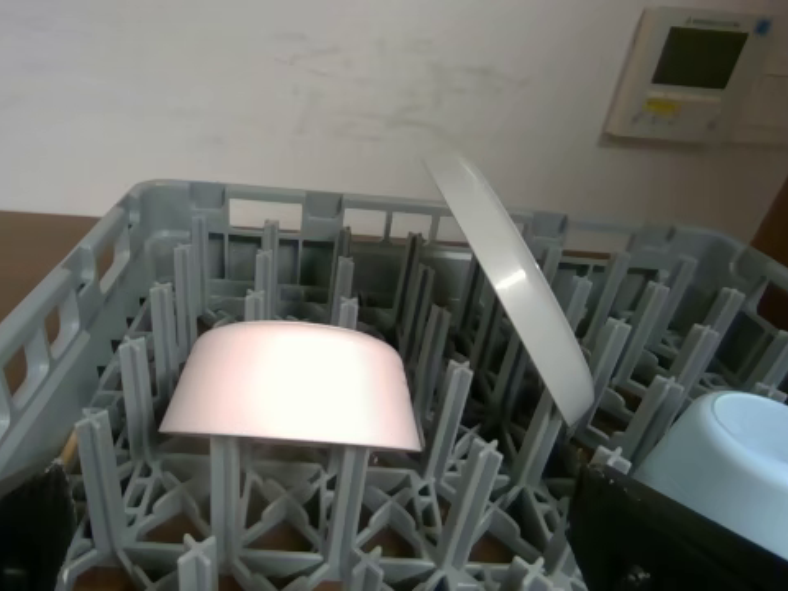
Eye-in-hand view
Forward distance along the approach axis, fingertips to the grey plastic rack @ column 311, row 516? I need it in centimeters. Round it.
13
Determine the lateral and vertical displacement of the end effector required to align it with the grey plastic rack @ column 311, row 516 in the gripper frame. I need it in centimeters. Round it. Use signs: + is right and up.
-1, -15
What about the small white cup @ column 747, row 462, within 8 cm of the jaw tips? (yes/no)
No.
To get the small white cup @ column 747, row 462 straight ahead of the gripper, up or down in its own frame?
down
